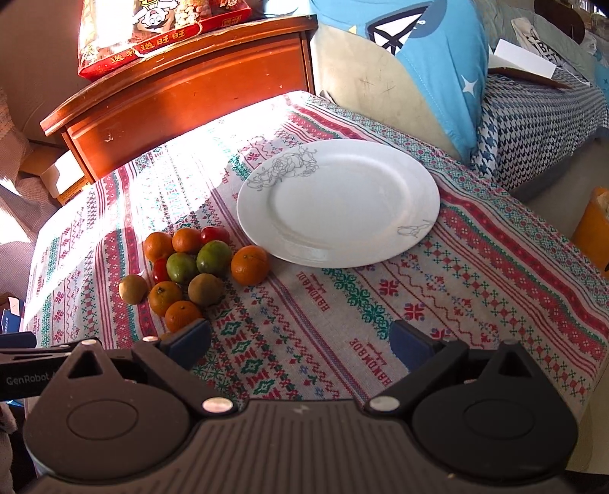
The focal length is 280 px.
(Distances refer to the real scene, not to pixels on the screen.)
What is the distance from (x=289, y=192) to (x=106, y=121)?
33.0cm

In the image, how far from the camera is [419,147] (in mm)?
308

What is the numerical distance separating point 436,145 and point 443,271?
194 millimetres

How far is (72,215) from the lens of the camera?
345 millimetres

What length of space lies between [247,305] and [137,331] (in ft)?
0.348

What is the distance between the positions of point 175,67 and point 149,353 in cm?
43.7

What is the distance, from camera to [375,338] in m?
0.184

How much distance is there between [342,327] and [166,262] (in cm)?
16.8

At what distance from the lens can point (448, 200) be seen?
25.7 cm

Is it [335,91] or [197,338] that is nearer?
[197,338]

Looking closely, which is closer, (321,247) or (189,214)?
(321,247)

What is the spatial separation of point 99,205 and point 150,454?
1.431ft

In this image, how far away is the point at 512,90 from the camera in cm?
36.4

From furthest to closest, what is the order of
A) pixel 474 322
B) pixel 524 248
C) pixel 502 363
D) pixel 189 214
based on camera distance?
pixel 189 214, pixel 524 248, pixel 474 322, pixel 502 363

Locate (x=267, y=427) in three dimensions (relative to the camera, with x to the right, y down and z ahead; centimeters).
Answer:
(-0.7, 3.5, 4.9)

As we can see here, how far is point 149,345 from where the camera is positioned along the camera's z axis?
0.264 feet

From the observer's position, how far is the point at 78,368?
60 millimetres

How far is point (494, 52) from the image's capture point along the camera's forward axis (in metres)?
0.640

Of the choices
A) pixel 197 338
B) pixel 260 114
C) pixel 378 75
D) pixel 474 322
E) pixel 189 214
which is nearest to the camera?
pixel 197 338

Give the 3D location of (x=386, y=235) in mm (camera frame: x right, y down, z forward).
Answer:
(73, -17, 231)

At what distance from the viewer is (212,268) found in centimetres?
22.7

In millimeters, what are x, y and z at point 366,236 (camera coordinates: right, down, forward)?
(56, -16, 236)

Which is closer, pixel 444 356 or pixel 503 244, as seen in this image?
pixel 444 356
